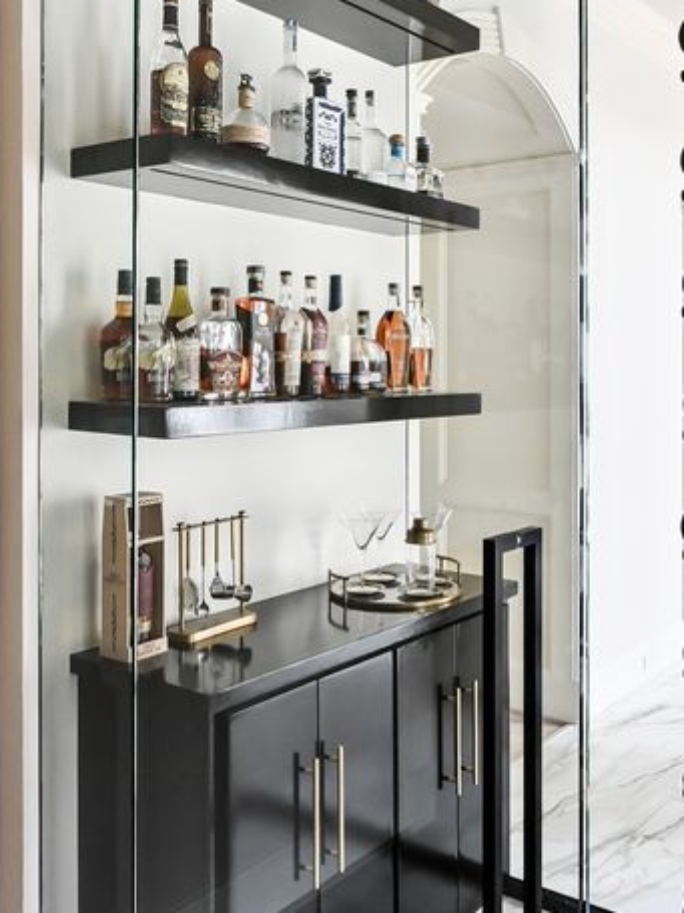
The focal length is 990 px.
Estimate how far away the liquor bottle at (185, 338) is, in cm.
139.1
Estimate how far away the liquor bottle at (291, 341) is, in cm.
136.1
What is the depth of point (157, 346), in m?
1.37
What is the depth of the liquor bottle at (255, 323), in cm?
138.2
